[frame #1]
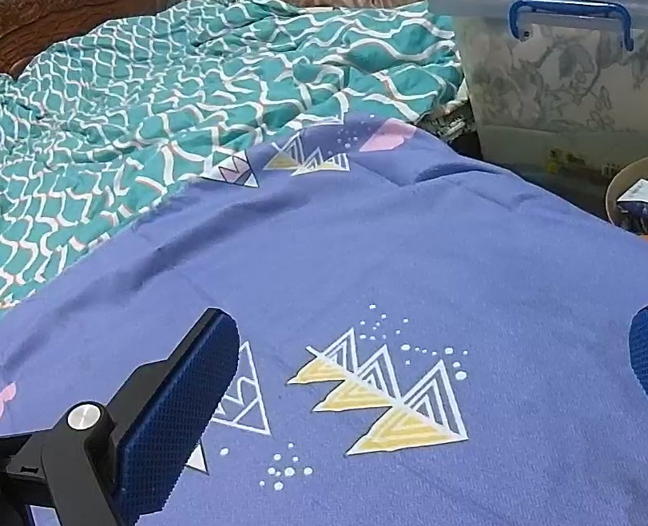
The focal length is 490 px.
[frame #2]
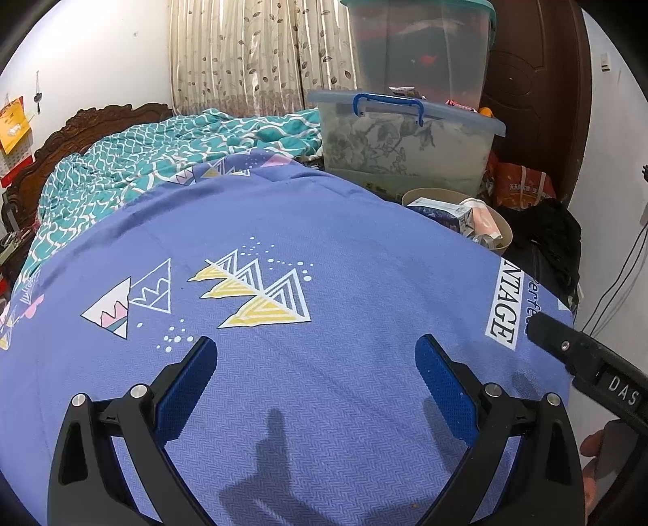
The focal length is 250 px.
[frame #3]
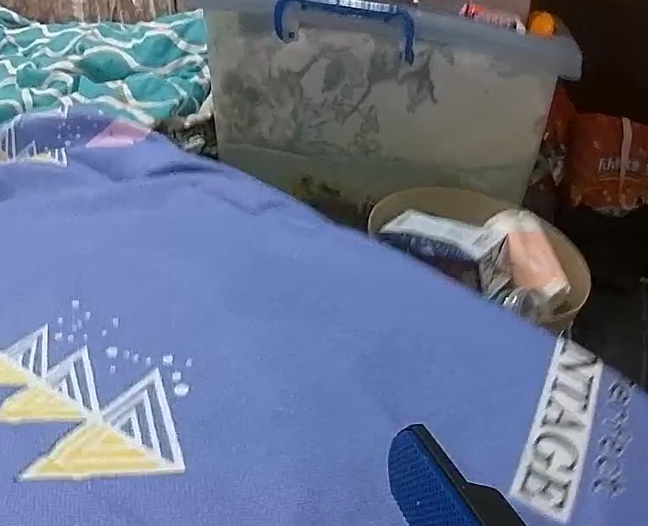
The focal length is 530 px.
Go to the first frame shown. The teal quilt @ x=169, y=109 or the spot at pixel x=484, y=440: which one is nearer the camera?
The spot at pixel x=484, y=440, I think.
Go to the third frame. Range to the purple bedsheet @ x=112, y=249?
That's 37 cm.
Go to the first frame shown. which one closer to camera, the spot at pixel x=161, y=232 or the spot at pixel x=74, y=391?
Should be the spot at pixel x=74, y=391.
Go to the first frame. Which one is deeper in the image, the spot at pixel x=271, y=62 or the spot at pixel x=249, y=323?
I think the spot at pixel x=271, y=62.
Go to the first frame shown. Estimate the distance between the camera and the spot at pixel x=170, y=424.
9 cm from the camera.
